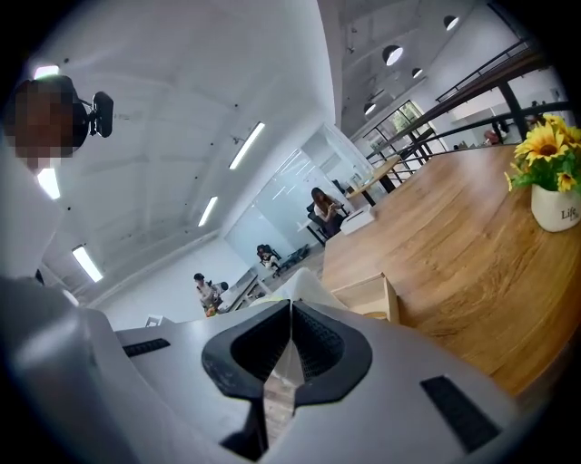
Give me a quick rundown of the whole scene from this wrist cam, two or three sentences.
The view is tilted and shows a bright, white-walled office-like room with strip lights, glass partitions and a few people in the background. A wooden table fills the right side, with a potted bunch of artificial-looking flowers and an open box on it. Dark gripper jaws are in the foreground at the bottom, and part of a person with a blurred-out face is at the upper left.
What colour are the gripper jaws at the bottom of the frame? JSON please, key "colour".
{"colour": "black"}
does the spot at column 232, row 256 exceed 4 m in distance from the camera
yep
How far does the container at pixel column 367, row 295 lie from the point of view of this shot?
roughly 0.30 m
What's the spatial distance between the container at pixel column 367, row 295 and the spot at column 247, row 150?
roughly 4.03 m
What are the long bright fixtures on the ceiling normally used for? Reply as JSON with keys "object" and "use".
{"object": "ceiling strip lights", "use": "lighting the room"}
